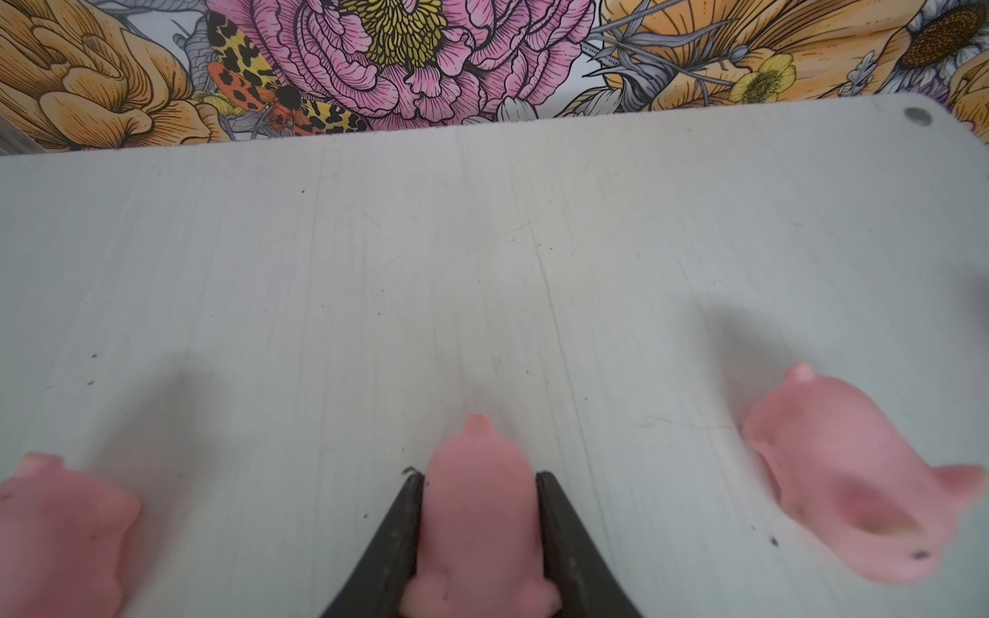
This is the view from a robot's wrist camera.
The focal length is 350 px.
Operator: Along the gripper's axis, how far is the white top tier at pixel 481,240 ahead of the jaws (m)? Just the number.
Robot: 0.074
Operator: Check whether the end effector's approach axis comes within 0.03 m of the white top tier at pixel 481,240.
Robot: No
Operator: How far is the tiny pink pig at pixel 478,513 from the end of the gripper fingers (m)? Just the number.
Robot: 0.018
